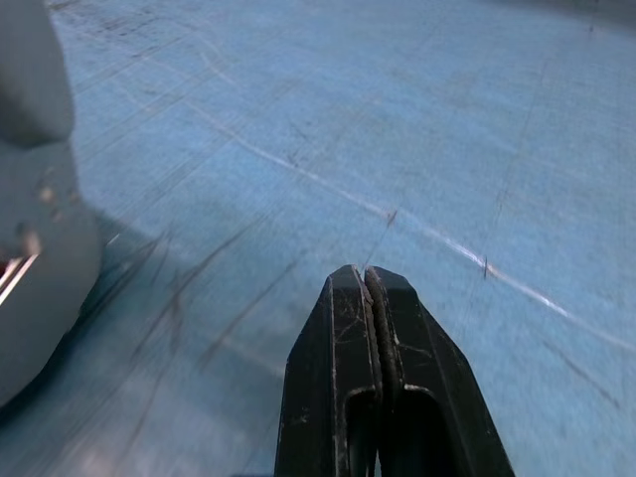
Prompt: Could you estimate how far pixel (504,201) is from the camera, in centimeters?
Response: 16.2 cm

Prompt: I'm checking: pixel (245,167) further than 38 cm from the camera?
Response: no

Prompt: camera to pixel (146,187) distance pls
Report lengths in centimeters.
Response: 14.9 cm

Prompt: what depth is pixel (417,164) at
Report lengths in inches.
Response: 6.8 in

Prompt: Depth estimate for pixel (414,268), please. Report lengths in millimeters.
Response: 137 mm

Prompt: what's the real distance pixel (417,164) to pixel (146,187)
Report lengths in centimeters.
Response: 11.3 cm

